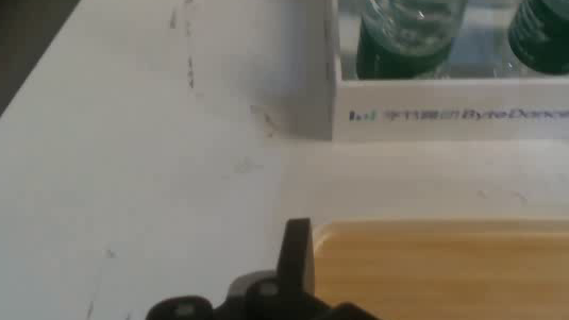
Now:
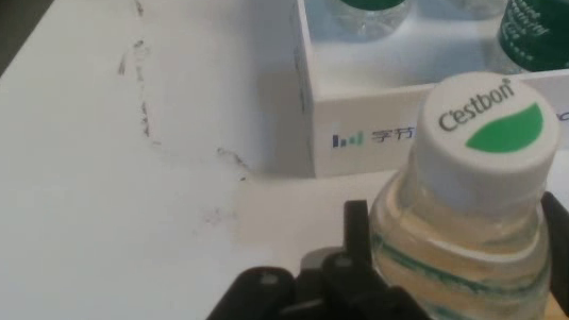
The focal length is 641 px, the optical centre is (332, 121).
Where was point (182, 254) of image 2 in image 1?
[214, 195]
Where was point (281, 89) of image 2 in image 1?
[310, 57]
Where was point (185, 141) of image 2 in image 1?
[223, 97]
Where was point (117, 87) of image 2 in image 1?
[167, 40]
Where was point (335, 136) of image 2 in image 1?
[352, 112]
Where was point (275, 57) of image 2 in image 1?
[308, 26]
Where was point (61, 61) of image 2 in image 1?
[120, 10]
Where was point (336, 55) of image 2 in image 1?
hidden
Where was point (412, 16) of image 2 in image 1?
out of view
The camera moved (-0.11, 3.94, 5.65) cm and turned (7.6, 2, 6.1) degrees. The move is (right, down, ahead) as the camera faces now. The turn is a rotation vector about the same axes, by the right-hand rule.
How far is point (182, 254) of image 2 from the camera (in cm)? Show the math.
Same point in image 1: (214, 195)
Lens distortion: small
Without the rotation = (214, 195) rotated by (-7.6, -2, -6.1) degrees = (201, 298)
Shift in y = 298 - 254 = 44 px
Pixels from centre = 298 - 121 = 177 px
Depth = (focal length * move down - pixels from centre * move ahead) / shift = (641 * 3.94 - 177 * 5.65) / 44 = (2525.54 - 1000.05) / 44 = 1525.49 / 44 = 34.7 cm
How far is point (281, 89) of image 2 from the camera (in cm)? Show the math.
Same point in image 1: (310, 57)
Lens distortion: small
Without the rotation = (310, 57) rotated by (-7.6, -2, -6.1) degrees = (286, 146)
Shift in y = 146 - 89 = 57 px
Pixels from centre = 146 - 121 = 25 px
Depth = (focal length * move down - pixels from centre * move ahead) / shift = (641 * 3.94 - 25 * 5.65) / 57 = (2525.54 - 141.25) / 57 = 2384.29 / 57 = 41.8 cm
